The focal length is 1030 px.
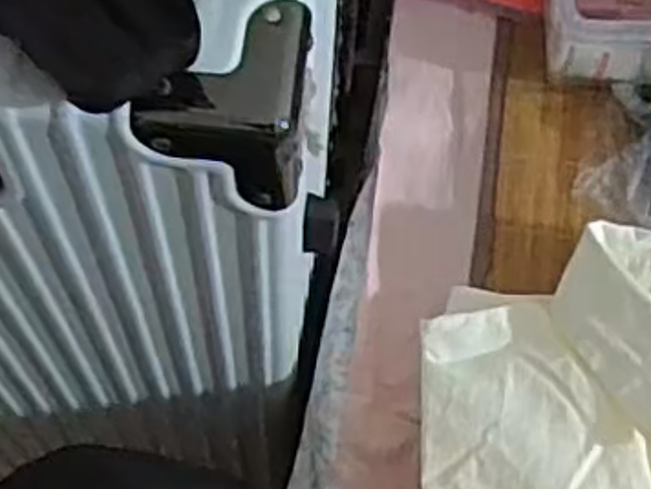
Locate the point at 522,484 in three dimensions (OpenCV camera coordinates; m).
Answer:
(0.097, 0.118, 0.500)

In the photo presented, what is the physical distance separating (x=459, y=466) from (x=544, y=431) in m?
0.046

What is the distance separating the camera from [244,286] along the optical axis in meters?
0.475

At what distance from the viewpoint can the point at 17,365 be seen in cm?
62.9

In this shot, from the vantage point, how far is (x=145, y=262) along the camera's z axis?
46.2 centimetres

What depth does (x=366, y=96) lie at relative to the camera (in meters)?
0.692

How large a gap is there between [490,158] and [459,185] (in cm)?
2.5

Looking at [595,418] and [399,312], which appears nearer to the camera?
[595,418]

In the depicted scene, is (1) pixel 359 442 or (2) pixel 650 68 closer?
(1) pixel 359 442

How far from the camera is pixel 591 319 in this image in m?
0.531

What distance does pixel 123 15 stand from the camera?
0.354 m

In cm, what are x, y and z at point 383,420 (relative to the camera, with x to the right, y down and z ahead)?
(3.3, 9.9, 57.5)

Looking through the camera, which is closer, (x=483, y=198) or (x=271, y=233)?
(x=271, y=233)

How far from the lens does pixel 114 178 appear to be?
39.5cm

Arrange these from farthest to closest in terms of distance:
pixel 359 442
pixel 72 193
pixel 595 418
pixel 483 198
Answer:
pixel 483 198 > pixel 359 442 > pixel 595 418 > pixel 72 193

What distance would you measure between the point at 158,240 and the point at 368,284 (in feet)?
0.632

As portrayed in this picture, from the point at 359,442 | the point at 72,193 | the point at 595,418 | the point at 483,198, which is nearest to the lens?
the point at 72,193

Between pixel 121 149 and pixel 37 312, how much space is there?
0.191m

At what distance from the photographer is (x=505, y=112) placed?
653 millimetres

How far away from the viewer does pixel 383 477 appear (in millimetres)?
566

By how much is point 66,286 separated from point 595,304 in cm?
26.7

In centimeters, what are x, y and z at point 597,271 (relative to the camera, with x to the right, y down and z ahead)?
(14.3, 1.5, 53.9)

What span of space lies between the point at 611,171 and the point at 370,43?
18.1 cm
